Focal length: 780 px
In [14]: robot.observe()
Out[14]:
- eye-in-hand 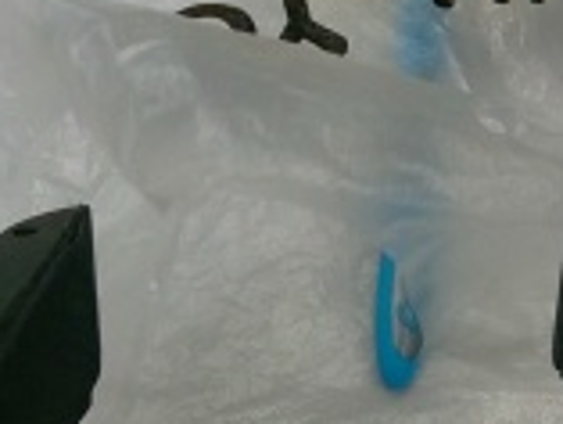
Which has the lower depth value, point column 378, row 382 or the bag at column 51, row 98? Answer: Point column 378, row 382
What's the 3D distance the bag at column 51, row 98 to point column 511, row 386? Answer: 135 millimetres
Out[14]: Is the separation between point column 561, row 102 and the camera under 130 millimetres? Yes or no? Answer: No
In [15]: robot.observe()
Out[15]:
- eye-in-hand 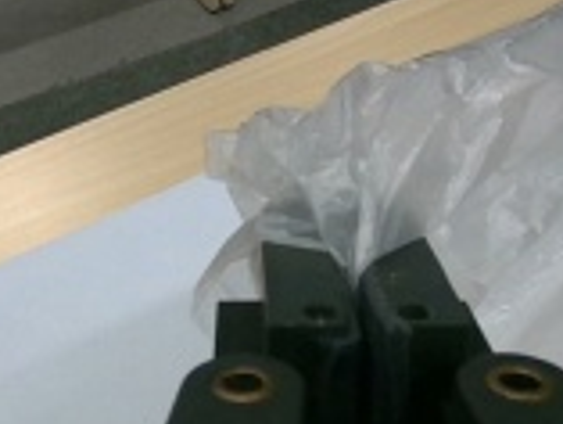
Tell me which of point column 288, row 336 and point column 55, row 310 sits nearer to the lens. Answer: Point column 288, row 336
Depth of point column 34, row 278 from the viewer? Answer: 318 millimetres
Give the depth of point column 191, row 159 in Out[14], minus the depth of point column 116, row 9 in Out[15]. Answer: -1632 millimetres
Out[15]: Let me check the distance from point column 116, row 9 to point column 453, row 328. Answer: 1864 millimetres
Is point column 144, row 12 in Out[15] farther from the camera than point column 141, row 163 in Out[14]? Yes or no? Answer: Yes
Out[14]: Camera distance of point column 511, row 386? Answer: 177 millimetres
